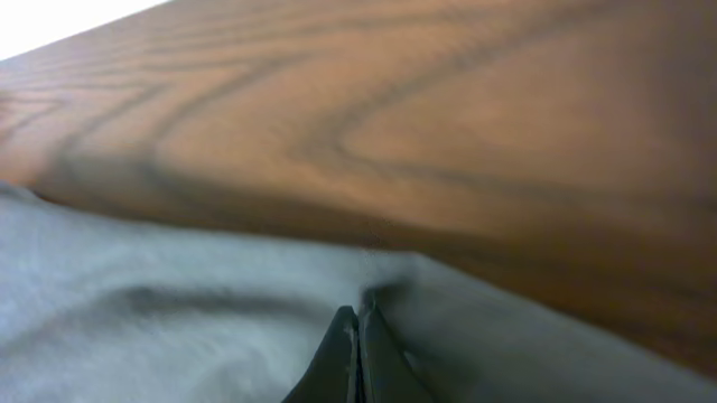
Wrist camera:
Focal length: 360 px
Can you tell how far point (431, 77) is from the camera?
A) 1.1 in
B) 4.9 in
C) 2.3 in
D) 0.5 in
B
Which lies at a shorter distance from the camera: point (485, 35) or point (43, 65)?
A) point (485, 35)
B) point (43, 65)
A
Report the depth value at point (514, 270).
A) 5.7 in
B) 3.7 in
B
Give the depth of point (506, 40) relative to the camera.
A) 15.9 in
B) 8.5 in
C) 4.5 in
C
Depth estimate for point (204, 31), please.
A) 16.8 in
B) 7.7 in
C) 11.4 in
B
If I'm looking through this camera, how far away is point (118, 171)?
A) 7.6 in
B) 16.7 in
C) 36.6 in
A
